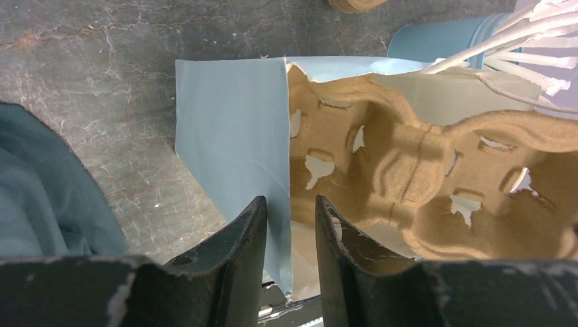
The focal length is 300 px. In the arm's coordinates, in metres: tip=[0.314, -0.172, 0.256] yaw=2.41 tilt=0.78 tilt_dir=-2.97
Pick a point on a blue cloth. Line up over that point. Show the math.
Blue cloth: at (45, 165)
Where the gripper would land: (181, 129)
Offset right in the picture ≈ -0.128 m
Offset up in the picture ≈ -0.016 m
Picture right, in the arm's axes = (cos(yaw), sin(yaw)) = (cos(2.41), sin(2.41)) = (-0.744, 0.668)
Picture up, in the arm's axes = (-sin(yaw), cos(yaw)) = (-0.668, -0.744)
Move = offset right · picture right + offset up · picture up = -0.128 · (-0.744, 0.668) + (-0.016) · (-0.668, -0.744) = (0.106, -0.074) m
Goal = tip + move = (0.314, -0.172) + (0.106, -0.074) = (0.420, -0.246) m
Distance to move = √(0.106² + (-0.074)²) = 0.129 m
Lined up to begin with (within 0.02 m)? 0.129 ≥ 0.02, so no
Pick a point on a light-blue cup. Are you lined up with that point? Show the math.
Light-blue cup: at (424, 42)
Where the gripper would land: (181, 129)
Offset right in the picture ≈ 0.343 m
Offset up in the picture ≈ 0.106 m
Picture right, in the arm's axes = (cos(yaw), sin(yaw)) = (cos(2.41), sin(2.41)) = (-0.744, 0.668)
Picture up, in the arm's axes = (-sin(yaw), cos(yaw)) = (-0.668, -0.744)
Move = offset right · picture right + offset up · picture up = 0.343 · (-0.744, 0.668) + 0.106 · (-0.668, -0.744) = (-0.326, 0.150) m
Goal = tip + move = (0.314, -0.172) + (-0.326, 0.150) = (-0.012, -0.022) m
Distance to move = √((-0.326)² + 0.150²) = 0.359 m
Lined up (within 0.02 m)? 0.359 ≥ 0.02, so no
